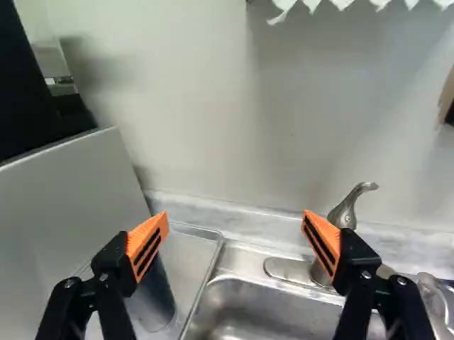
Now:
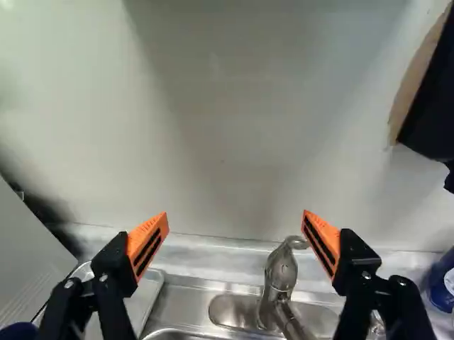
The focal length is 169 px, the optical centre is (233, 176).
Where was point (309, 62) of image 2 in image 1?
[377, 56]
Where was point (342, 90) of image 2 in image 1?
[402, 77]
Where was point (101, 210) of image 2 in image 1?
[177, 177]
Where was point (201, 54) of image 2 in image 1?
[294, 50]
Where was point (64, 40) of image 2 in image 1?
[193, 38]
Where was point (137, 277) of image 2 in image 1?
on the gripper
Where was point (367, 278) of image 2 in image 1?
on the gripper
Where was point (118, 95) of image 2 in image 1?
[223, 80]
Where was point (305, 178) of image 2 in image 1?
[362, 153]
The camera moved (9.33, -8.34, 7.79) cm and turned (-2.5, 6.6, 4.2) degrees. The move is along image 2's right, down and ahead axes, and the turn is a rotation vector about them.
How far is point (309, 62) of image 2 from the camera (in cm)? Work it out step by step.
Same point in image 1: (377, 56)
Lens distortion: too large to triangulate
Depth: about 19.6 cm
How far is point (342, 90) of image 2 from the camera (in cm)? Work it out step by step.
Same point in image 1: (402, 77)
Lens distortion: too large to triangulate
Depth: about 20.7 cm
